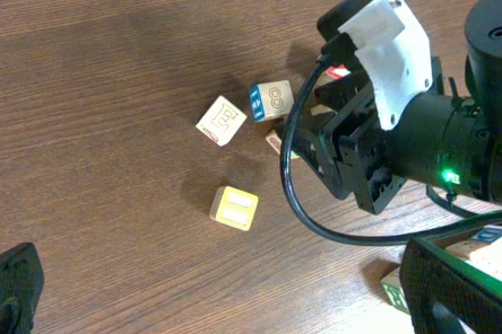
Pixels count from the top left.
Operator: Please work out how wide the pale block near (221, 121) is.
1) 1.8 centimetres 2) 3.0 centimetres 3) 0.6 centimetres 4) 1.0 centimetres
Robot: 2
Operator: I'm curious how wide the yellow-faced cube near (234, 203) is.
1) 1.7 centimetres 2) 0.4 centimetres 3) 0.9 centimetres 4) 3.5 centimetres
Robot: 4
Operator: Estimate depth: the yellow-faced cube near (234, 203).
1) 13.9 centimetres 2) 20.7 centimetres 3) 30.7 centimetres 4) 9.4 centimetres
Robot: 3
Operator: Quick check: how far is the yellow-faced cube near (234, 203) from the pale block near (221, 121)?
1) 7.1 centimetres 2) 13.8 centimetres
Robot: 1
